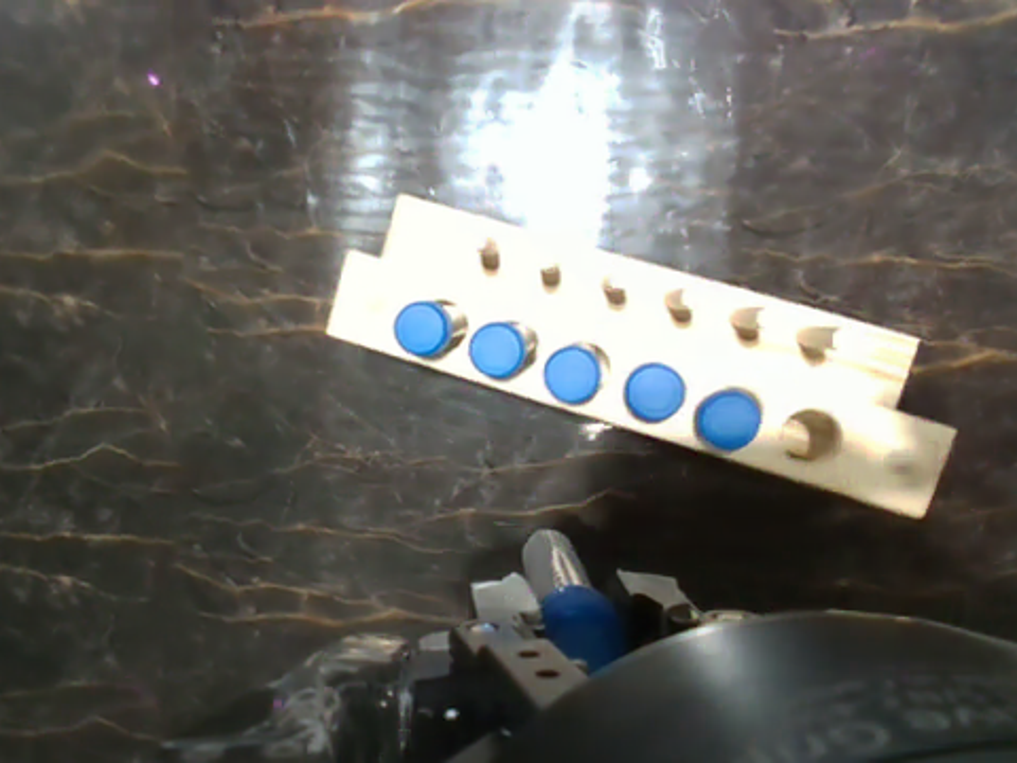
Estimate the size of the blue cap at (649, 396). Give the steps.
True span ≈ 2.1 cm
Edges: (633, 413), (675, 371)
Span in pixels = √((675 − 633)² + (413 − 371)²) = 59 px
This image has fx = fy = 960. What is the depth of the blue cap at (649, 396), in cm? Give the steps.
Distance = focal length × true span / span in pixels = 960 × 2.1 / 59 = 34.2 cm
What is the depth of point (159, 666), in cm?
50.8
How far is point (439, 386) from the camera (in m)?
0.466
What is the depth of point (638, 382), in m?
0.342
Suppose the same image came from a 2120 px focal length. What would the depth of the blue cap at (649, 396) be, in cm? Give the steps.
Distance = focal length × true span / span in pixels = 2120 × 2.1 / 59 = 75.5 cm
